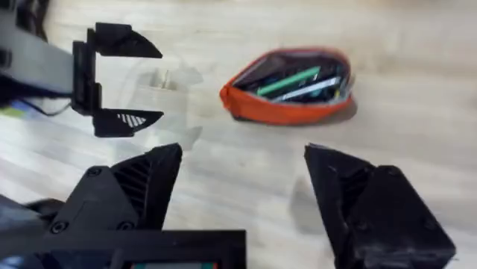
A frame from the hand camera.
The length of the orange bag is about 21.1 centimetres.
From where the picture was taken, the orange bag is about 46.0 centimetres away.
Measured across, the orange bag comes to 11.8 centimetres.
